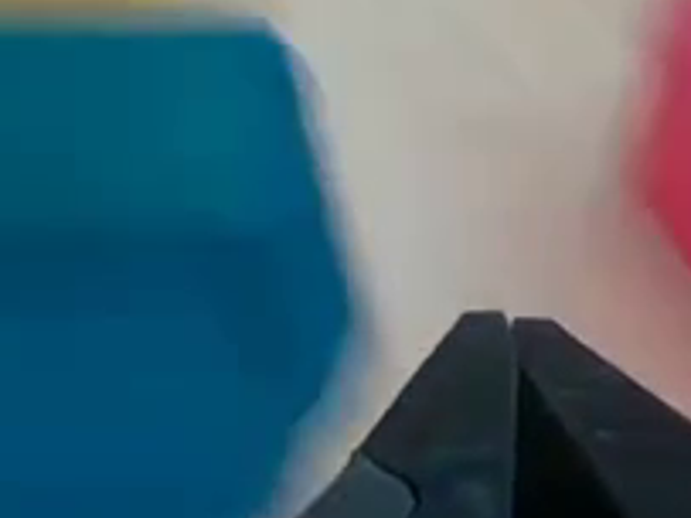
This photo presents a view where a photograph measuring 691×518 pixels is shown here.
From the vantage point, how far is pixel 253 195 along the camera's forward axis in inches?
12.84

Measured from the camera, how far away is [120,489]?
238 millimetres

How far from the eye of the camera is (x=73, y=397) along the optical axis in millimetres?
293

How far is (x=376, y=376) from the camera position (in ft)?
1.025

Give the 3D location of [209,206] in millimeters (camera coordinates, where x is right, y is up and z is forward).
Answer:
(-40, 16, 335)

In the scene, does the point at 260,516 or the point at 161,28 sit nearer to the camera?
the point at 260,516

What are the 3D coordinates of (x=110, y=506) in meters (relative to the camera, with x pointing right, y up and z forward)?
(-0.049, -0.052, 0.242)

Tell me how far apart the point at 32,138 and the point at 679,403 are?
198 mm

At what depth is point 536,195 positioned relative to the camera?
14.67 inches

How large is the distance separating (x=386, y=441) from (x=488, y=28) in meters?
0.377

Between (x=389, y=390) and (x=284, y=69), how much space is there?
9.2cm

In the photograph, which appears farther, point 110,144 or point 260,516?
point 110,144

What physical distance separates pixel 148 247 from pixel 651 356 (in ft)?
0.504

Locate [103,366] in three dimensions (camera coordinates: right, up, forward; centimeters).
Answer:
(-6.4, -2.8, 30.1)

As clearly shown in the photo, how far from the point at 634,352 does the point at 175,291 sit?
137mm

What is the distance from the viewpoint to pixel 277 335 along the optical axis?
12.18 inches

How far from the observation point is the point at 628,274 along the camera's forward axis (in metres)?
0.353

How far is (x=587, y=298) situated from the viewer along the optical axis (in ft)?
1.127

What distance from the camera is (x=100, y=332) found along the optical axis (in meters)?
0.309
